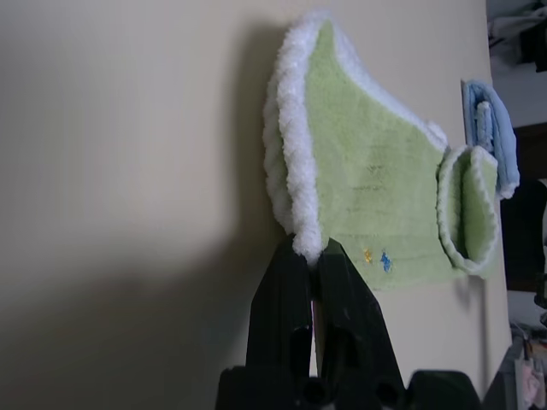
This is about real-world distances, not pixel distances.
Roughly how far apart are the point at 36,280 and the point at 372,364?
7.8cm

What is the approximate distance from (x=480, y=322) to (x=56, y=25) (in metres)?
0.558

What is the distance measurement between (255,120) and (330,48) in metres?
0.044

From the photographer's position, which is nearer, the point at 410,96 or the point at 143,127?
the point at 143,127

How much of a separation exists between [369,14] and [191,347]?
24.4 cm

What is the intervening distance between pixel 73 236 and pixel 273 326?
0.179 ft

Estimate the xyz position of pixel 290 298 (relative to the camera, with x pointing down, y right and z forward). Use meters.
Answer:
(0.022, 0.004, 0.086)

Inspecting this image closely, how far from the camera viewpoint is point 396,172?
0.623 feet

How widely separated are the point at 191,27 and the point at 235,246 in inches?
3.09

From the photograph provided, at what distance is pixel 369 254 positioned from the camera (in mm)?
159

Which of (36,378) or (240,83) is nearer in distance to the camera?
(36,378)

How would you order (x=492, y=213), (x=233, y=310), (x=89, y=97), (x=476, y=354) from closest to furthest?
(x=89, y=97) → (x=233, y=310) → (x=492, y=213) → (x=476, y=354)

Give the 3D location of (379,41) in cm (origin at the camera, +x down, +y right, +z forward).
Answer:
(-12.4, 7.7, 24.7)

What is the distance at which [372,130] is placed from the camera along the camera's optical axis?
0.564 feet

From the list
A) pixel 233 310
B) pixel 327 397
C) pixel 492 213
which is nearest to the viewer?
pixel 327 397

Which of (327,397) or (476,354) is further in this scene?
(476,354)

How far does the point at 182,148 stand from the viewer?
0.362 feet

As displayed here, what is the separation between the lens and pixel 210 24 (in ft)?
0.404

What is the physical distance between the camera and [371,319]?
81 mm

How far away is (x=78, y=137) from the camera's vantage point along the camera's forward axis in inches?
3.39

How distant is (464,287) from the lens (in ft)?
1.350

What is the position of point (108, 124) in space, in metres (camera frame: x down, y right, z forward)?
(-0.024, -0.046, 0.092)

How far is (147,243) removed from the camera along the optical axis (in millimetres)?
99
